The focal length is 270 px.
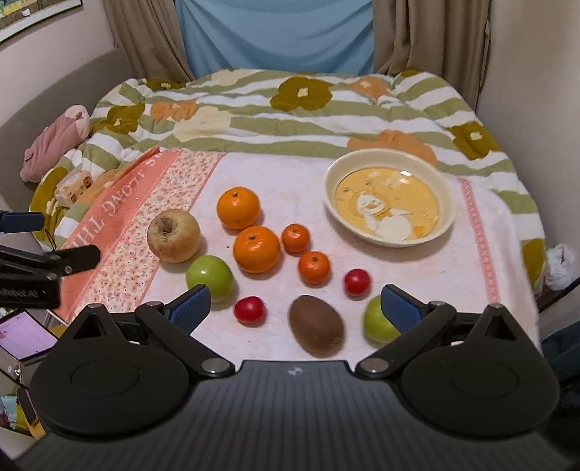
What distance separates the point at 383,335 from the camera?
0.235 meters

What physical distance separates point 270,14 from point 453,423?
1693 mm

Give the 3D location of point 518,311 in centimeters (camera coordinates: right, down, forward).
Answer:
(27.8, 10.9, 23.3)

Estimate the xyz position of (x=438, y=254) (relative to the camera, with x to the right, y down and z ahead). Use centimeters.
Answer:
(19.5, 4.2, 32.6)

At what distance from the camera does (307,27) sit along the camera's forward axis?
123.4cm

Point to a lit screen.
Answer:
(22, 333)

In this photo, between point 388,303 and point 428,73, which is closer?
point 388,303

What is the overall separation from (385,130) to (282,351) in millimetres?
792

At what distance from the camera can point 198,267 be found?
0.946ft

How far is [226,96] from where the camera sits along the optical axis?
3.583 ft

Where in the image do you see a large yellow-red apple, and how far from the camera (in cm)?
(173, 236), 31.0 cm

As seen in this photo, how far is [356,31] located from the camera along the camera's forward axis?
1.208 meters

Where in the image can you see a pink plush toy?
(54,141)

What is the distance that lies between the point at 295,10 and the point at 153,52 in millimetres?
887

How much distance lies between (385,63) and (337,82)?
31.4 cm

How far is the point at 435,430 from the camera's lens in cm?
3.3

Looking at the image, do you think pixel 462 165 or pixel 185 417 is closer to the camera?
pixel 185 417

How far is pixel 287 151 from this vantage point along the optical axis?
0.808m

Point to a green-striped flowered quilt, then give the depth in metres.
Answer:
[290, 109], 0.962 metres

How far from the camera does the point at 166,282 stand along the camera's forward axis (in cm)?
32.9

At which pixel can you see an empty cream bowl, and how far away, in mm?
[390,208], 378 mm

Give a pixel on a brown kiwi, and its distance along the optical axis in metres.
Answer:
(316,325), 0.248 metres

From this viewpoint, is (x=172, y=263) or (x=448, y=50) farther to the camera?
(x=448, y=50)
